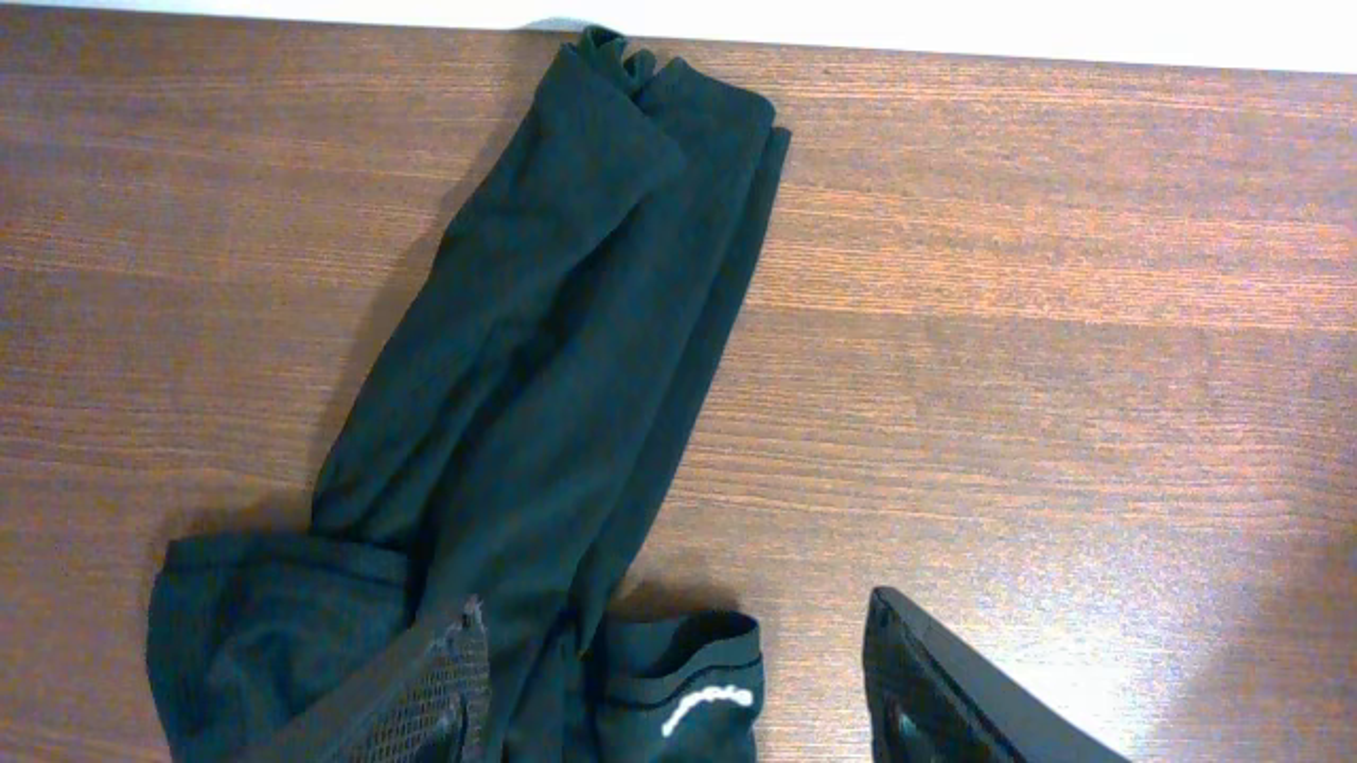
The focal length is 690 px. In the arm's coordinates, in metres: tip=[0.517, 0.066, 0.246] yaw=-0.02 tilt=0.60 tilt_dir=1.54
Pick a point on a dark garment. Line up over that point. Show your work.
Dark garment: pixel (497, 473)
Where the gripper would land: (673, 524)
Gap right in the image ≈ -0.084 m
Gap up in the image ≈ 0.023 m
Image right, in the arm's axes = (cos(yaw), sin(yaw)) = (cos(-0.02), sin(-0.02)) = (1.000, -0.020)
Image up, in the arm's axes = (-sin(yaw), cos(yaw)) = (0.020, 1.000)
Move = gap right · image right + gap up · image up = -0.084 · (1.000, -0.020) + 0.023 · (0.020, 1.000) = (-0.084, 0.025) m
Target = tip + move = (0.517, 0.066) + (-0.084, 0.025) = (0.433, 0.091) m
Distance to move = √((-0.084)² + 0.025²) = 0.088 m
Lined up before the move (within 0.02 m)? 0.088 ≥ 0.02, so no
